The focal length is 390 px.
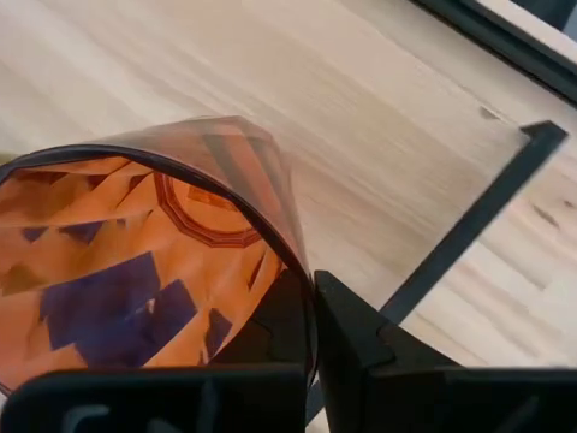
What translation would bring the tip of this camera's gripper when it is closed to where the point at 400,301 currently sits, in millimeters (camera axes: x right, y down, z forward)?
(51, 25, 93)

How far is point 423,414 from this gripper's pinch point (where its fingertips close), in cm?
6.6

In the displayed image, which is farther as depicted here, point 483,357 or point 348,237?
point 483,357

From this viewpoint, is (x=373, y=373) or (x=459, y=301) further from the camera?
(x=459, y=301)

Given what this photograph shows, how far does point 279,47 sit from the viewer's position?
233 millimetres

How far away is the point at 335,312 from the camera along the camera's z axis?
0.260 ft

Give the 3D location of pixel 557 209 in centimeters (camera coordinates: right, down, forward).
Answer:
(23.7, -0.6, 34.8)

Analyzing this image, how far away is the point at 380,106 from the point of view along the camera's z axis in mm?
224

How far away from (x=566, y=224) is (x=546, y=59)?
142 mm

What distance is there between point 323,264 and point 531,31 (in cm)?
27.1

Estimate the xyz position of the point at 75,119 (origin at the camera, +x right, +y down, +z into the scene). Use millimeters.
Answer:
(-151, -68, 268)

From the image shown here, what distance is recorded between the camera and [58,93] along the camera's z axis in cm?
27.0

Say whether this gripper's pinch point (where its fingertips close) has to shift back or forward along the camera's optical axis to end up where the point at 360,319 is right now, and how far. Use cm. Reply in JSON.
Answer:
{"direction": "back", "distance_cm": 3.4}

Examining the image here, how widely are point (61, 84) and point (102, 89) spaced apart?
0.113 feet

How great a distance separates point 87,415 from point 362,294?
215mm

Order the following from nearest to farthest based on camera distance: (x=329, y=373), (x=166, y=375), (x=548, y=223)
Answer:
(x=166, y=375) → (x=329, y=373) → (x=548, y=223)

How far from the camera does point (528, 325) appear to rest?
362 mm

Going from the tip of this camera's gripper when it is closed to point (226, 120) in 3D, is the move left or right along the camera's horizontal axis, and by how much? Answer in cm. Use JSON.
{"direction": "left", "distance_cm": 4.5}

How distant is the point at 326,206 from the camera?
23.6cm

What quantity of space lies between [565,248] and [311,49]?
291 mm

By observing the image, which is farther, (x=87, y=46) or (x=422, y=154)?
(x=87, y=46)

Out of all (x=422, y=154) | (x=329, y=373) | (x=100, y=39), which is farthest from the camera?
(x=100, y=39)

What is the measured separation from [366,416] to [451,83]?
20.1 cm

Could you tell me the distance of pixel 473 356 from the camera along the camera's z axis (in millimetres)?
374

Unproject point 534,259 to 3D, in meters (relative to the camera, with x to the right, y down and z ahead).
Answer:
(0.222, 0.039, 0.356)

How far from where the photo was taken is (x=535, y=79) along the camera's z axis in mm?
337

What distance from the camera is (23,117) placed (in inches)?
10.86
